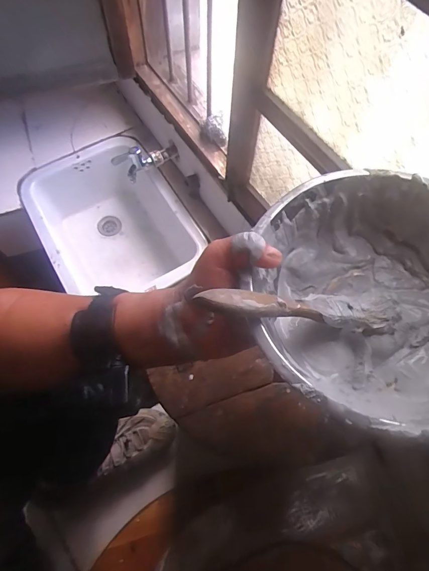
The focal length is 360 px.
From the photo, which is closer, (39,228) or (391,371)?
(391,371)

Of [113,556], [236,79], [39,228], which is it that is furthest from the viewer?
[39,228]

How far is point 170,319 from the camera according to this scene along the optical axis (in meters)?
0.273

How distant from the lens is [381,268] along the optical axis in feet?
1.049

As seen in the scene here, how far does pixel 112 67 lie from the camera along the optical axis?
0.894 metres

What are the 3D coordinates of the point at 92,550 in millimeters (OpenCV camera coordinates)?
(-210, 458, 612)

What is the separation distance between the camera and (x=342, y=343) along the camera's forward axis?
279 millimetres

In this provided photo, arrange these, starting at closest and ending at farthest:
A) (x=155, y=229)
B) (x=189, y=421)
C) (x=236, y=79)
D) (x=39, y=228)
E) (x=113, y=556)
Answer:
(x=189, y=421)
(x=236, y=79)
(x=113, y=556)
(x=39, y=228)
(x=155, y=229)

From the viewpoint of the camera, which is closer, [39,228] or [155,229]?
[39,228]

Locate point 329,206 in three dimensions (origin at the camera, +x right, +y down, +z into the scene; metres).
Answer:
(0.100, -0.069, 0.310)

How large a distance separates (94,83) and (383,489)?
109.5 centimetres

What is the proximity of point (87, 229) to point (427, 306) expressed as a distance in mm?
973

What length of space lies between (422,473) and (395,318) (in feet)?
1.560

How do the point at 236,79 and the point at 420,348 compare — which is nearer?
the point at 420,348

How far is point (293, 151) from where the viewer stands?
55.8cm

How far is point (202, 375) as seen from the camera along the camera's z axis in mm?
384

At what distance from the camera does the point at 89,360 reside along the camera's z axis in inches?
11.19

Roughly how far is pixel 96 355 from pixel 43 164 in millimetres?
879

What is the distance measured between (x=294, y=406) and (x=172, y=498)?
16.19 inches

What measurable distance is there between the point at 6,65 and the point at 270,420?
972 mm

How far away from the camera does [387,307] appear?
28.5cm

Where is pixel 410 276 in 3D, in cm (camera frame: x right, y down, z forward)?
(17.3, -0.8, 31.4)

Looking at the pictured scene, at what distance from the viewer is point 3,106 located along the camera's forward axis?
896 millimetres
